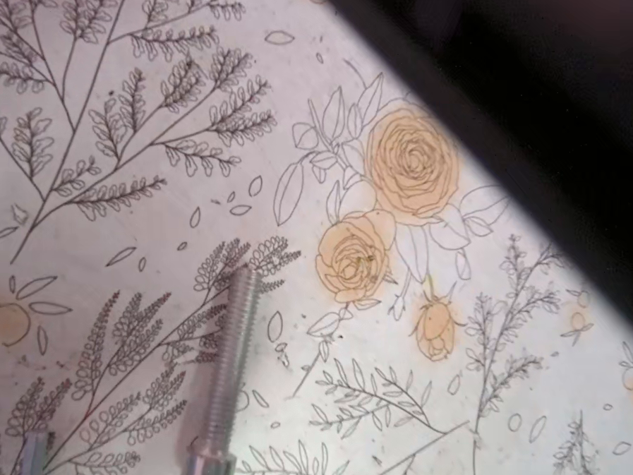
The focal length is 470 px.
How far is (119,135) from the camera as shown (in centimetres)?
13.6

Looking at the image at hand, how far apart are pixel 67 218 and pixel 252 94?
66mm

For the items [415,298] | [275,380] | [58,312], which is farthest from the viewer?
[415,298]

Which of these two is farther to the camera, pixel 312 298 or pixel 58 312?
pixel 312 298

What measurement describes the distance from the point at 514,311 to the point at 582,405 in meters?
0.049

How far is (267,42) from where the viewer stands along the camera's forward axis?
0.513 ft

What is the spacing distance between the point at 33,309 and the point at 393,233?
0.375ft

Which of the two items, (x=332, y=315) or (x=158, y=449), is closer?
(x=158, y=449)

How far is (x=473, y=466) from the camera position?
173 millimetres

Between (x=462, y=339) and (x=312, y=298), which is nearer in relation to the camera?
(x=312, y=298)

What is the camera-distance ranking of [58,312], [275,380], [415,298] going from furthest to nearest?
[415,298], [275,380], [58,312]

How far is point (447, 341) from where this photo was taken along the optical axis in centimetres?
17.3

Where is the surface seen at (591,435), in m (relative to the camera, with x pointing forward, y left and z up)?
(0.196, -0.110, -0.075)

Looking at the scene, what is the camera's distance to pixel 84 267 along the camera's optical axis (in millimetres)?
129

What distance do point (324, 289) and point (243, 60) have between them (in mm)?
74

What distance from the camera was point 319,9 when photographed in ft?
0.541

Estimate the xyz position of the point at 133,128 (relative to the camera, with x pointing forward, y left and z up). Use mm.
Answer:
(138, 55, 30)

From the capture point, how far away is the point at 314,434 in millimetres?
151

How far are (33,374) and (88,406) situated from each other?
17mm

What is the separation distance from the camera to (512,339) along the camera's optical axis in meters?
0.185

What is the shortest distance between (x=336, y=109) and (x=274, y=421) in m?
0.098

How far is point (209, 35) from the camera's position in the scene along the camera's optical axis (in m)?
0.149

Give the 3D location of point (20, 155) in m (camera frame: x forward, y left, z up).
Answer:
(0.126, 0.082, 0.021)
